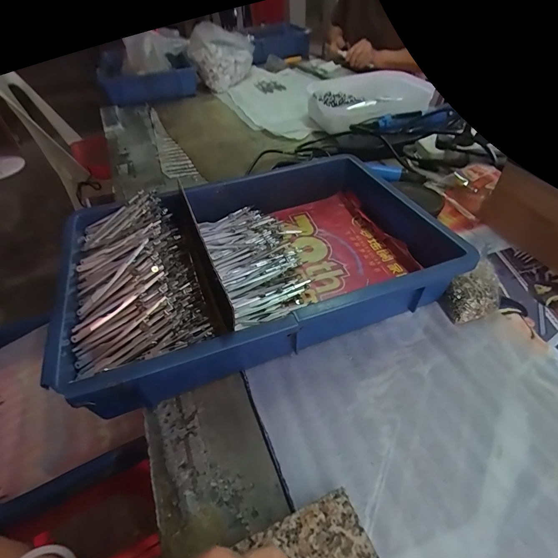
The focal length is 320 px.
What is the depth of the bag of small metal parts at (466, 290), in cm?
38.2
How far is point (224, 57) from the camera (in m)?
0.913
